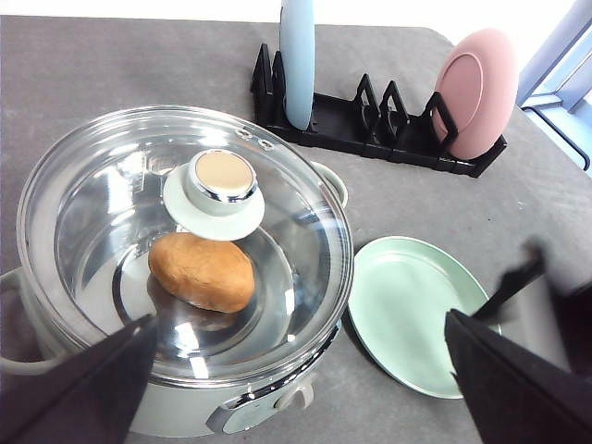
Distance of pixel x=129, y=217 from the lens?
approx. 39.0 cm
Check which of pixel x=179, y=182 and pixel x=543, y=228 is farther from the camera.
pixel x=543, y=228
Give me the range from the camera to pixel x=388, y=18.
approx. 98.9 cm
